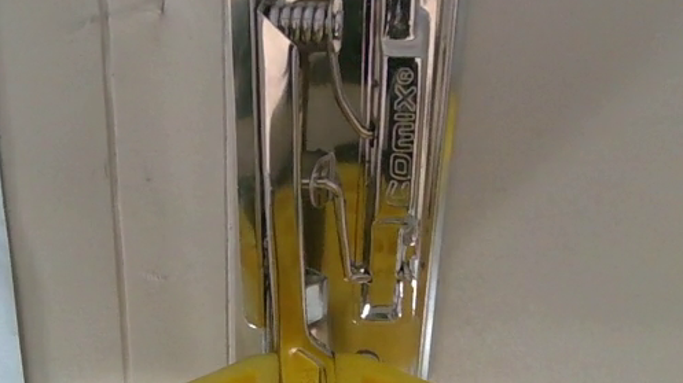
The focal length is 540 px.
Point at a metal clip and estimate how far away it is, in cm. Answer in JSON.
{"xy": [341, 28], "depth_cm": 7.8}
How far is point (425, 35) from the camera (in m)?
0.076
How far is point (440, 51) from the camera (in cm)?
8.1
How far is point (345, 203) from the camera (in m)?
0.084
